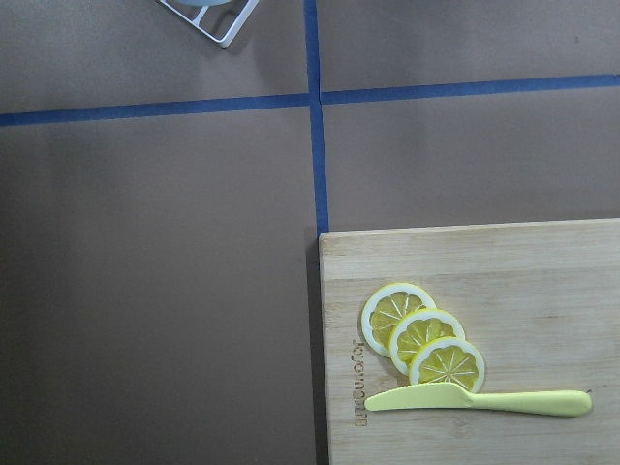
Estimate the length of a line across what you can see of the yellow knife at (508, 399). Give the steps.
Real size ≈ 16.9 cm
Edge pixels: (374, 395), (591, 402)
Apparent size = √((591 − 374)² + (402 − 395)²) = 217 px
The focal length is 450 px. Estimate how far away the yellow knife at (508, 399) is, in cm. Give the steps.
Depth = focal length × real size / apparent size = 450 × 16.9 / 217 = 35.0 cm
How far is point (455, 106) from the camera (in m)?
0.355
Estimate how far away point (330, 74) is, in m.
0.356
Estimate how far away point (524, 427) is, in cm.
35.3
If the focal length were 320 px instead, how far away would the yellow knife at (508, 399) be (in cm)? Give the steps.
Depth = focal length × real size / apparent size = 320 × 16.9 / 217 = 24.9 cm
